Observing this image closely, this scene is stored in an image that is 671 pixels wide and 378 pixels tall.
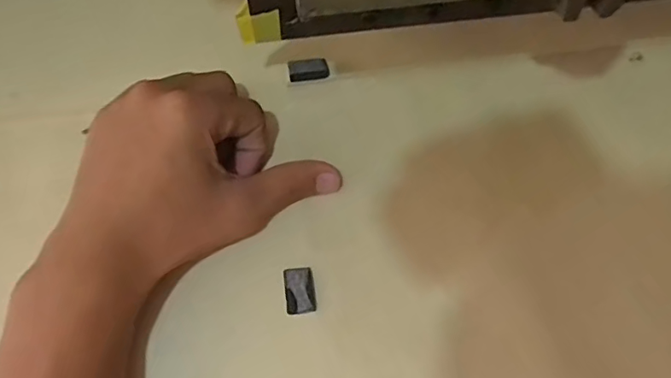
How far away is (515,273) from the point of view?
276 mm

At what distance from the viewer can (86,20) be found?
1.266 feet

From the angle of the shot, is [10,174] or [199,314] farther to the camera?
[10,174]

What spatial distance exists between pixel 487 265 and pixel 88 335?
187 millimetres

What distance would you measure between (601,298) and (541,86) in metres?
0.127

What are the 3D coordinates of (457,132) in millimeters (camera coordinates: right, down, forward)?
(70, -33, 311)

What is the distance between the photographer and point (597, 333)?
26.6 cm

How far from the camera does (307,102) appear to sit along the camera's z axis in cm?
32.0

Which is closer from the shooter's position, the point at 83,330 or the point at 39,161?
the point at 83,330

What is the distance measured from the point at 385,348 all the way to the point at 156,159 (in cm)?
13.9

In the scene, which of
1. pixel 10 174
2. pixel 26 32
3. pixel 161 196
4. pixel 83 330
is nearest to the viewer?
pixel 83 330

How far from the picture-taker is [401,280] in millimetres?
271

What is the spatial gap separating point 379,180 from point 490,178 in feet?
0.201

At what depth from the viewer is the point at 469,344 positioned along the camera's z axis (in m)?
0.261

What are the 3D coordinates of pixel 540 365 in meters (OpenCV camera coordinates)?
(0.098, 0.084, 0.258)

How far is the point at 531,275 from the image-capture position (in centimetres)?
27.6

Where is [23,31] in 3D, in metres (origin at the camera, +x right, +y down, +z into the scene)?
(-0.212, -0.107, 0.366)

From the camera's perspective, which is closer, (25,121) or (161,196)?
(161,196)

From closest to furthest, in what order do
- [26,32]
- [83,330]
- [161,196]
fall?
1. [83,330]
2. [161,196]
3. [26,32]

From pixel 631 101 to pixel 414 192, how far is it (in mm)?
145

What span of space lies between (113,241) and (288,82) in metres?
0.141

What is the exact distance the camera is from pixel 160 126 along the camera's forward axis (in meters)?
0.245

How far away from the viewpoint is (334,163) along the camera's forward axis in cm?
30.2
